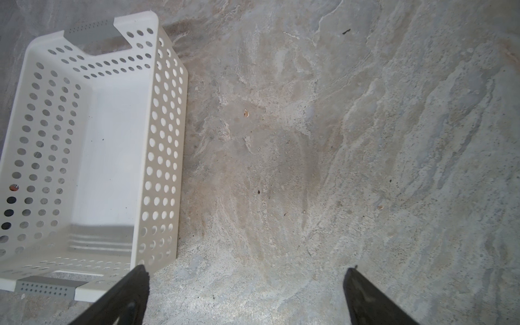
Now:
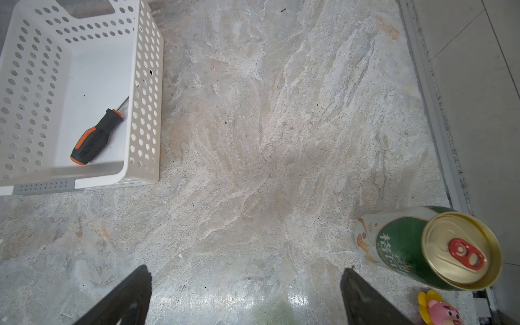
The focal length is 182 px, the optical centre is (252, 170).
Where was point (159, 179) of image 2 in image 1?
[176, 256]
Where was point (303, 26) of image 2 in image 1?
[375, 57]
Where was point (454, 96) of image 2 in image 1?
out of view
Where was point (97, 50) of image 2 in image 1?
[116, 85]
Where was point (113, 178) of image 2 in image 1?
hidden
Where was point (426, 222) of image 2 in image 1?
out of view
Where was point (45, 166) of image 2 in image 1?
[62, 224]
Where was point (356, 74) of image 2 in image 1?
[458, 138]
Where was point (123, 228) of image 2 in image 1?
hidden
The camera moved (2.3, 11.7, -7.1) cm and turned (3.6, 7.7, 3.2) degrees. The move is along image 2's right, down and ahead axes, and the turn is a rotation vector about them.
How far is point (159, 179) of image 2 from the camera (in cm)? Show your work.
Match in image 1: (176, 256)
Lens distortion: small, but non-square pixels can throw off triangulation
Depth by eye ≈ 29.5 cm
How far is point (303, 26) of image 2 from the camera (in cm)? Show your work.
Match in image 1: (375, 57)
Lens distortion: small, but non-square pixels can throw off triangulation
Depth by eye ≈ 33.1 cm
